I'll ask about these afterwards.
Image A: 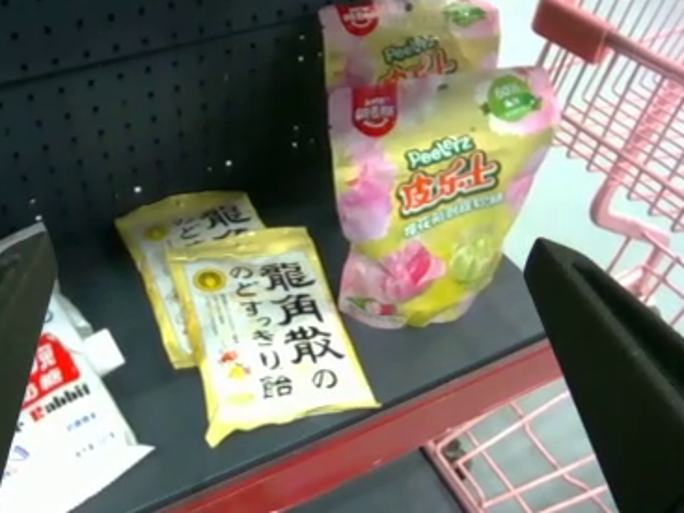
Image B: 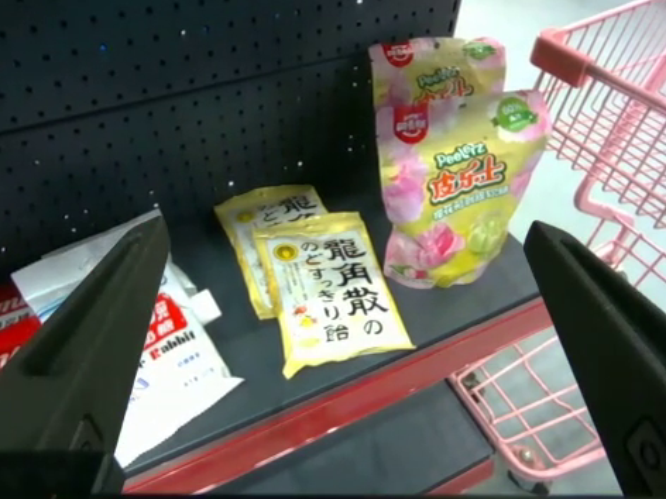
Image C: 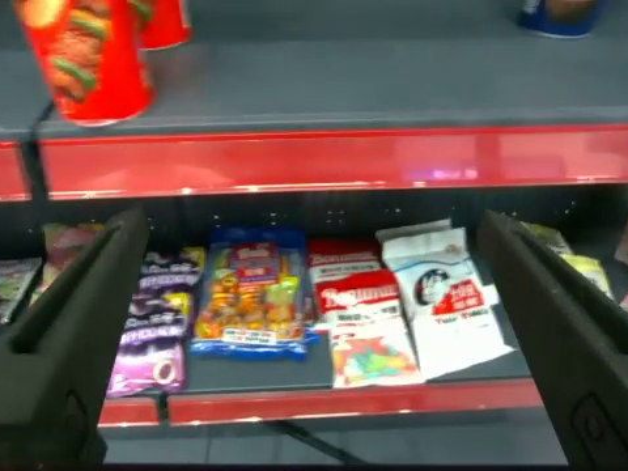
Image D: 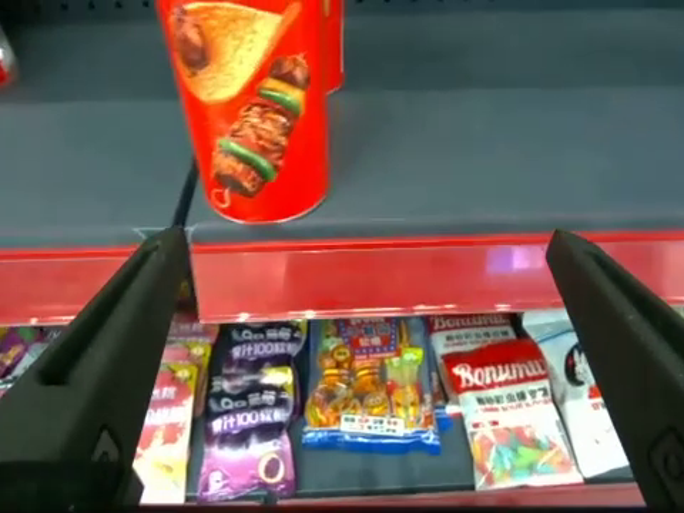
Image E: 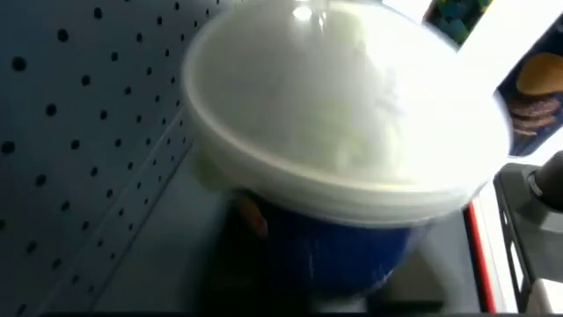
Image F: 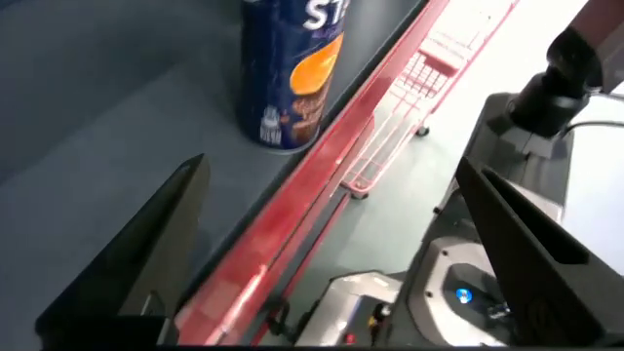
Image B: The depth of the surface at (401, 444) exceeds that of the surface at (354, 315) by 32.9 centimeters.
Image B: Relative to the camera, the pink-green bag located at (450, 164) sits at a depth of 44.4 centimeters.
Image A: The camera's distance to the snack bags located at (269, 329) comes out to 48.5 centimeters.
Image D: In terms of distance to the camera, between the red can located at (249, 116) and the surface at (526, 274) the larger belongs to the surface at (526, 274).
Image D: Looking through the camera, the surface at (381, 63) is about 36.0 centimeters away.
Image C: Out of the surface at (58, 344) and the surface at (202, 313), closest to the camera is the surface at (58, 344).
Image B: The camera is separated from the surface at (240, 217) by 56.9 centimeters.
